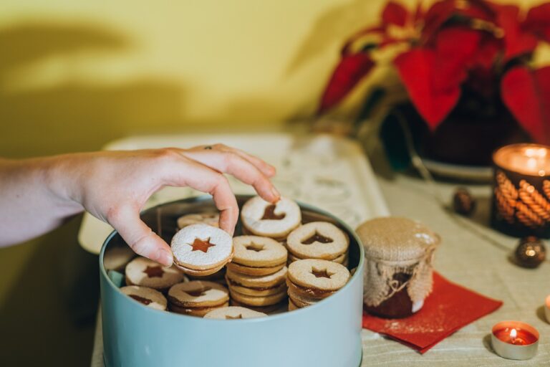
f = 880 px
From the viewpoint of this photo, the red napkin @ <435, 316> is 29.7 in away.
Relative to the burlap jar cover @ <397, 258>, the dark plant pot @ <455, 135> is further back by 10.2 in.
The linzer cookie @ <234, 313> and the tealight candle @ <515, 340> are 9.2 in apart.
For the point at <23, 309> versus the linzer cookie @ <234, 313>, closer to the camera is the linzer cookie @ <234, 313>.
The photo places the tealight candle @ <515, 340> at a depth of 28.2 in.
